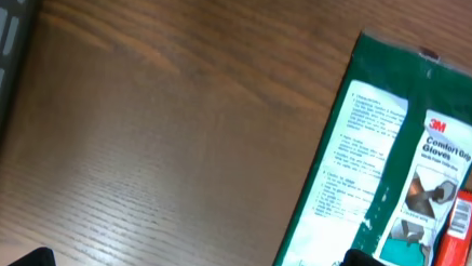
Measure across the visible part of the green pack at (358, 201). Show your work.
Real size ≈ 12.1 cm
Edges: (306, 182), (439, 231)
Apparent size = √((439 - 306)² + (231 - 182)²) = 142 px
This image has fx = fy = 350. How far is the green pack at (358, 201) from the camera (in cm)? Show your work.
Depth = focal length · real size / apparent size = 350 · 12.1 / 142 = 29.8 cm
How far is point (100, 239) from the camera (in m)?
0.303
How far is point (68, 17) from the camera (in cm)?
28.4
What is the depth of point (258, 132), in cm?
29.9
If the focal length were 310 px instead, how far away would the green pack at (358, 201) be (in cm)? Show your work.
Depth = focal length · real size / apparent size = 310 · 12.1 / 142 = 26.4 cm
